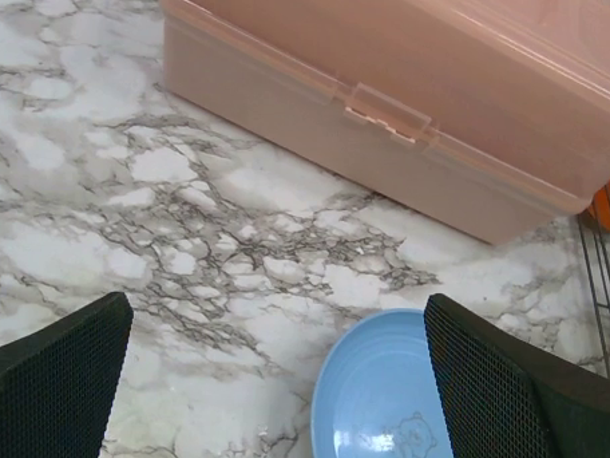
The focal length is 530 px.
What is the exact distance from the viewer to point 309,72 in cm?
43.4

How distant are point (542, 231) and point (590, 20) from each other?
25.0 centimetres

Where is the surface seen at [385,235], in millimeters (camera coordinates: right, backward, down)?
(82, -531, 6)

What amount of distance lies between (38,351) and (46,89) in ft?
1.47

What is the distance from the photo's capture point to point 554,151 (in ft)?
1.46

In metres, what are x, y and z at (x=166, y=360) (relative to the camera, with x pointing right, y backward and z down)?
(-0.106, -0.398, 0.101)

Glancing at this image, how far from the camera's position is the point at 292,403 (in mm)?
415

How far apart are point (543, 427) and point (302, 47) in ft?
1.28

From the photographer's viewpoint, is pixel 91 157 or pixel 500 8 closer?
pixel 500 8

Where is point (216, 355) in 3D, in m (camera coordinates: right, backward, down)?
(-0.071, -0.413, 0.100)

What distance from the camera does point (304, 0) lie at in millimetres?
397

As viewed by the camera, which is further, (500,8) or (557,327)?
(557,327)

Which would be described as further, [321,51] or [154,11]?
[154,11]

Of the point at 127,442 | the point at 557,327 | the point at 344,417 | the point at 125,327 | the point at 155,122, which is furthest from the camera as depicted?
the point at 557,327

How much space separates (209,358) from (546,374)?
35.1 cm

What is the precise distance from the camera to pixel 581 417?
6.8 cm

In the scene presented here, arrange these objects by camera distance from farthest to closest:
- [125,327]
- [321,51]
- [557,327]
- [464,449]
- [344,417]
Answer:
1. [557,327]
2. [321,51]
3. [344,417]
4. [125,327]
5. [464,449]

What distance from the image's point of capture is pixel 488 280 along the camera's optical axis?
0.55m

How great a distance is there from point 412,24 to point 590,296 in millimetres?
390

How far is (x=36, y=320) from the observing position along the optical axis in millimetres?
379

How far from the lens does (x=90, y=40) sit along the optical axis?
0.52 metres

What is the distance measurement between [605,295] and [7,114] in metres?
0.65

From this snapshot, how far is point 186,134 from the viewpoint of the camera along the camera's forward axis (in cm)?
50.6
